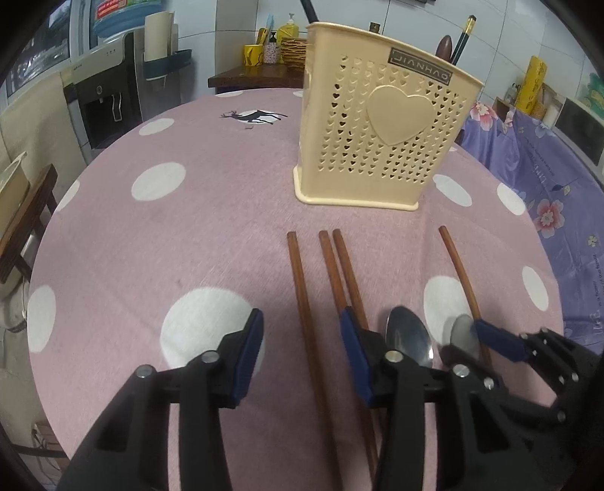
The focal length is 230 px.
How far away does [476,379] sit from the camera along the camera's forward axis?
0.056 meters

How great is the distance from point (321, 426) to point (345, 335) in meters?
0.060

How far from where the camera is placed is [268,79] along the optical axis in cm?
57.7

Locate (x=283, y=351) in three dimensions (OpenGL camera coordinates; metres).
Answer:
(-0.012, -0.059, -0.132)

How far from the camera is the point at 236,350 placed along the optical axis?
0.081 meters

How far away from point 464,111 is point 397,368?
195 millimetres

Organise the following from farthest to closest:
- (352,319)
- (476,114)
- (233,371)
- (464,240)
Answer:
(476,114), (464,240), (352,319), (233,371)

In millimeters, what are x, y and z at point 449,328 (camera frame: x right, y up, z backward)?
(116, -59, -150)

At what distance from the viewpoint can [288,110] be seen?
365 millimetres

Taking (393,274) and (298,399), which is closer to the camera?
(298,399)

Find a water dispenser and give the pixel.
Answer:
[110,90]

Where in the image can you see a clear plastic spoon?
(462, 331)

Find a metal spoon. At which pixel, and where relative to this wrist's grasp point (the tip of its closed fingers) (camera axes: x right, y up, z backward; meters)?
[409, 335], offset (0.068, -0.017, 0.001)

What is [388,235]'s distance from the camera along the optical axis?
20.0 cm

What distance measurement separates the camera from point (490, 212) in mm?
261

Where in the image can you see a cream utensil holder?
(381, 136)

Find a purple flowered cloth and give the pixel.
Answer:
(547,181)

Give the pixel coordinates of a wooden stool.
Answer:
[22, 223]

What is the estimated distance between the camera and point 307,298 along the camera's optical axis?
6.04 inches

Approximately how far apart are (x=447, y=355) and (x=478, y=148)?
771 millimetres

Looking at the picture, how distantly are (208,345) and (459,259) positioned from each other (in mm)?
227

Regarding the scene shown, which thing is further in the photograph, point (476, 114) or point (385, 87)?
point (476, 114)

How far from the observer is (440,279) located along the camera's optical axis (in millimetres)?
177
